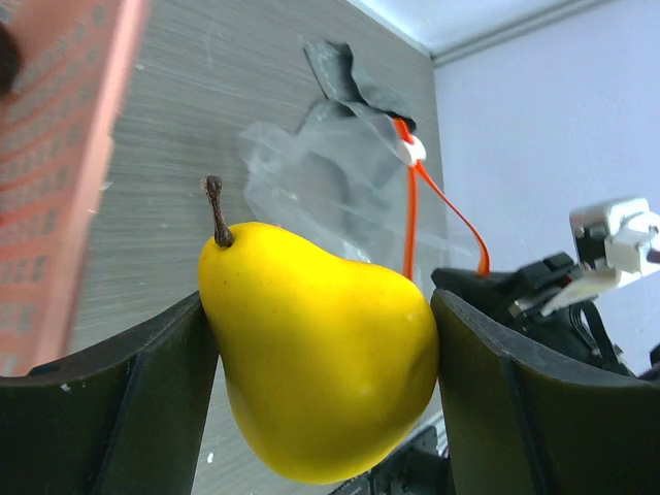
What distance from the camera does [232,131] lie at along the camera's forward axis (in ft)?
1.46

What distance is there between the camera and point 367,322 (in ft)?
0.37

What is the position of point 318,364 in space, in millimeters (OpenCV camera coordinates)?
(-3, 30, 106)

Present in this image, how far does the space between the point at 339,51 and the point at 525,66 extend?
1.369ft

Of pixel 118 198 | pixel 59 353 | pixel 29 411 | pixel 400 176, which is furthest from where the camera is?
pixel 400 176

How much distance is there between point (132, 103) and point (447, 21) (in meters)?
0.65

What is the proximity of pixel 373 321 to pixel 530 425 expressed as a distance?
50mm

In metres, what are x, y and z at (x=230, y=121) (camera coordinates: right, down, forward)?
(-0.110, -0.141, 0.444)

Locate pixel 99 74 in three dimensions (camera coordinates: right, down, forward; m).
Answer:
(-0.108, -0.082, 0.187)

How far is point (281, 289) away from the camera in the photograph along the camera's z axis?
111 mm

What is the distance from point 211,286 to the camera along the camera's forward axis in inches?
4.63

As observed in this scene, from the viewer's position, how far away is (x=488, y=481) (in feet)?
0.30

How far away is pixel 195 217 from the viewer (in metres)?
0.40

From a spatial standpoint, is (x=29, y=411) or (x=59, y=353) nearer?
(x=29, y=411)

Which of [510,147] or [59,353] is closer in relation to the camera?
[59,353]

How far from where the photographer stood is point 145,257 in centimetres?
36.0

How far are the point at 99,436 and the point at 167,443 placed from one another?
0.106 feet

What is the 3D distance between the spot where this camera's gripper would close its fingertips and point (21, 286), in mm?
149

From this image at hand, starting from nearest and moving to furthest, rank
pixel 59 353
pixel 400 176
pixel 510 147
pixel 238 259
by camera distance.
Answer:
pixel 238 259, pixel 59 353, pixel 400 176, pixel 510 147

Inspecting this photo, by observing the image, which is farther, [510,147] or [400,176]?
[510,147]

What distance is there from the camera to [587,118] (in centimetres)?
71.9

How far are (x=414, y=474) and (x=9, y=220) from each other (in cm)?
61.5

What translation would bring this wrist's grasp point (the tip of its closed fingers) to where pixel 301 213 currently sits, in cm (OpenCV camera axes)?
(-3.4, -6.2, 36.9)

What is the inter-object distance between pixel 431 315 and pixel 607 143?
0.76m

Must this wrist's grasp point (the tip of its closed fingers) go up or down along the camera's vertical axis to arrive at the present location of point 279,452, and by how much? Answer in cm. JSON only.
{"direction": "down", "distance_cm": 3.8}

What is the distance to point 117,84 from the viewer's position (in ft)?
0.61

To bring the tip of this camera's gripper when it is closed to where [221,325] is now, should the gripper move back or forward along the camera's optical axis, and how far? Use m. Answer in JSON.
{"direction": "back", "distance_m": 0.033}
